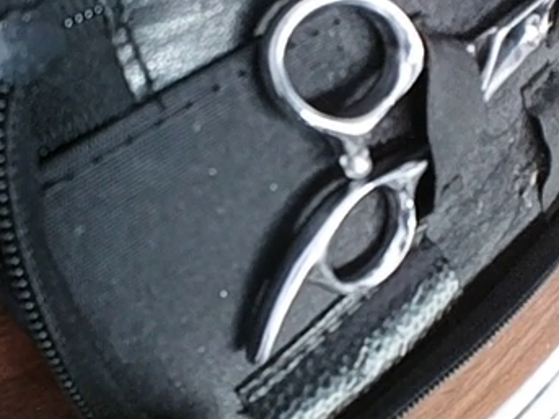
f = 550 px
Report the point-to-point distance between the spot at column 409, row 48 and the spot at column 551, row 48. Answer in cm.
approx. 6.6cm
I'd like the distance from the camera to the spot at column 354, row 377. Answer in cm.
approx. 11.4cm
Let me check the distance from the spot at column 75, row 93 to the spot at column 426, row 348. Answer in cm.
approx. 10.0cm
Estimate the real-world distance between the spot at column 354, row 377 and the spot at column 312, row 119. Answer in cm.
approx. 5.8cm
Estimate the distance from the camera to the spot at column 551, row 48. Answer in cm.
approx. 13.2cm
